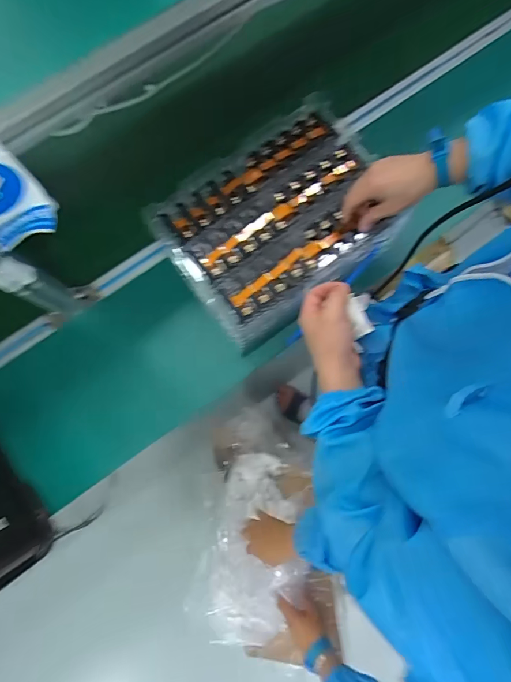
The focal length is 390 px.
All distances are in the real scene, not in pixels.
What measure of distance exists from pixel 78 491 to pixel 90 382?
0.685ft

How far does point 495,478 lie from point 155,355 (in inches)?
25.59

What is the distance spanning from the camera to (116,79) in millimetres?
467

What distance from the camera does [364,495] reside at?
0.430m

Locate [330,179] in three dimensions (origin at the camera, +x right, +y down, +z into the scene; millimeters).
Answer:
(128, -277, 673)

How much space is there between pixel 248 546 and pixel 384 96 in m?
1.001

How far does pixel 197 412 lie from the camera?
0.816 metres

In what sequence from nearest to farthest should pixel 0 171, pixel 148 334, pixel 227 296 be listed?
pixel 0 171, pixel 227 296, pixel 148 334

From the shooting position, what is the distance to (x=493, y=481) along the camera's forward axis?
0.756 ft

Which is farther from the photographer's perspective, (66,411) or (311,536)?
(66,411)

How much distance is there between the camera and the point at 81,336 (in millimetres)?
752

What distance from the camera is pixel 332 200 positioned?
67.5 cm

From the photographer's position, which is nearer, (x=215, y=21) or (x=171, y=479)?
(x=215, y=21)

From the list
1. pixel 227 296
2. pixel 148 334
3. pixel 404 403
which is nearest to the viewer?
pixel 404 403

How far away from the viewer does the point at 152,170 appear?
0.824 meters

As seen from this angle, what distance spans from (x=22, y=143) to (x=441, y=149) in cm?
53.9

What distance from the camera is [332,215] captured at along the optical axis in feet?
2.182

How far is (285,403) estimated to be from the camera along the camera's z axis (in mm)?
1558

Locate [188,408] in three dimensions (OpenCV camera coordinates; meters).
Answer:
(-0.136, 0.138, 0.806)

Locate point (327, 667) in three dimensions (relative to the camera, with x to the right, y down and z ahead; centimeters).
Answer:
(13.5, 61.1, 73.7)

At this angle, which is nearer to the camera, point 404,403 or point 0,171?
point 404,403

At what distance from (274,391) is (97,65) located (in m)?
1.230

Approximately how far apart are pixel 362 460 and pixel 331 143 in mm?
533
